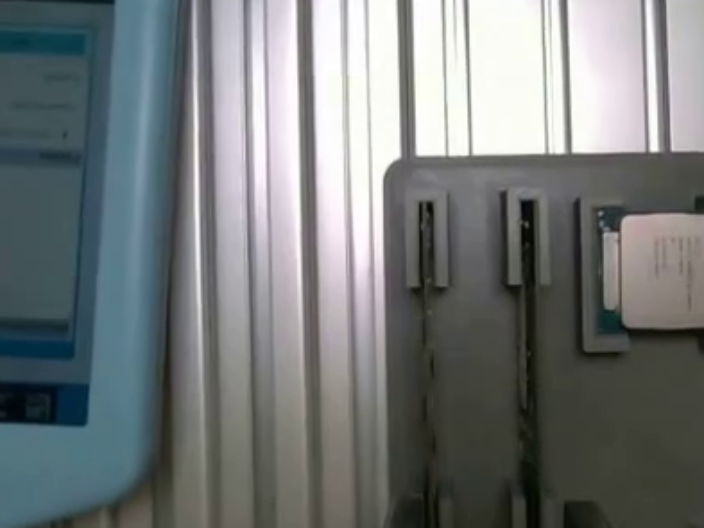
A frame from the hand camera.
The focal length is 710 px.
(1) Give me the range from the camera to the spot at pixel 403,115.
Solution: Estimated at 11.0 inches.
(2) What's the z-distance of the spot at pixel 188,328 from the camera?
Solution: Around 11.4 inches.
(3) Distance of the grey holder at 654,442 from the lens?
Solution: About 10.2 inches from the camera.
